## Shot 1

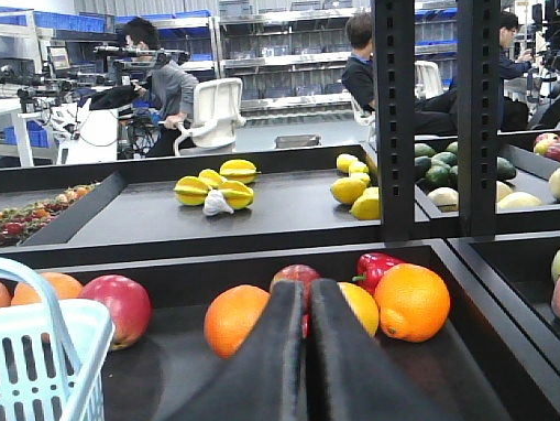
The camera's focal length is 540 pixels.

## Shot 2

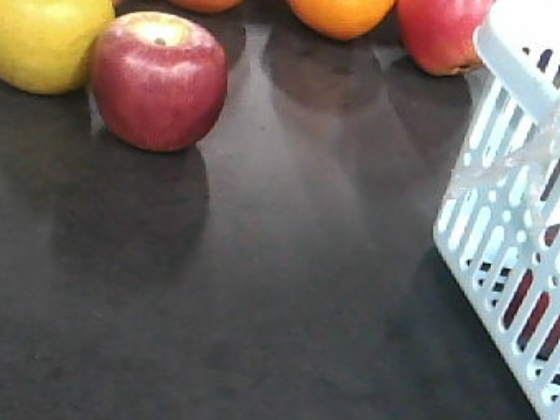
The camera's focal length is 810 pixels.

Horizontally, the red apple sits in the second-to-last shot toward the left.
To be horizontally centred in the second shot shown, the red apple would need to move right.
